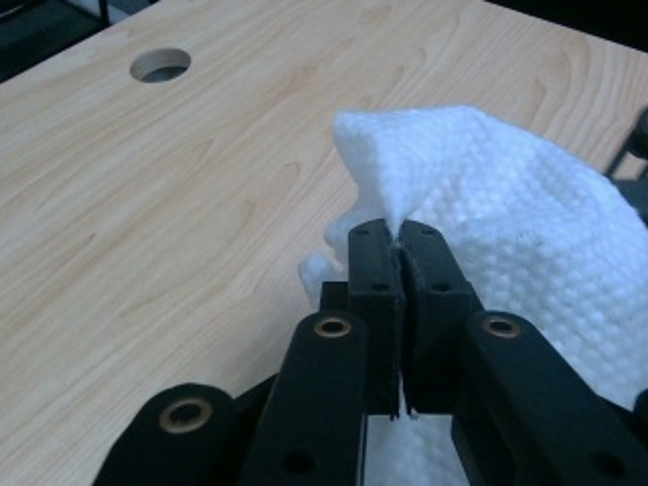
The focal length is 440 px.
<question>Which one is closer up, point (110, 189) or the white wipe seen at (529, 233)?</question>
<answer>white wipe seen at (529, 233)</answer>
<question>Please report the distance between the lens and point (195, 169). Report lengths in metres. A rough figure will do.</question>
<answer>0.30</answer>
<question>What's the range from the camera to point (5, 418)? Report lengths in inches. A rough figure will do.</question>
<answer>8</answer>
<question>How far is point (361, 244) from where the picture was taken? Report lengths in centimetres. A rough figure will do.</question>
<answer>10</answer>
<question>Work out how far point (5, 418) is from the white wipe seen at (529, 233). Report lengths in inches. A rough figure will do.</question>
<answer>9</answer>
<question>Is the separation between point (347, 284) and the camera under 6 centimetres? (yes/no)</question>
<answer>No</answer>
